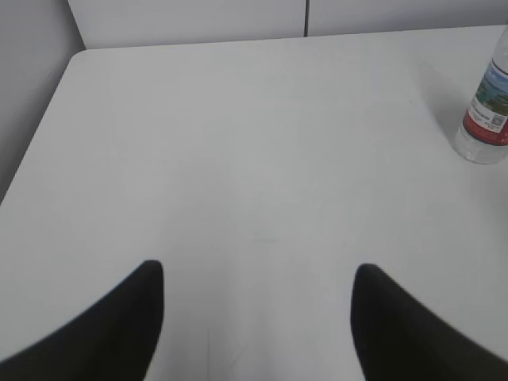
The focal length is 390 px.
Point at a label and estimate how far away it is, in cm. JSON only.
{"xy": [486, 118], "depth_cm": 41.2}
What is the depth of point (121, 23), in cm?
68.5
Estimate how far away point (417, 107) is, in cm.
54.0
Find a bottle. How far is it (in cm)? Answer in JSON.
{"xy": [482, 134], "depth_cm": 42.5}
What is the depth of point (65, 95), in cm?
59.2
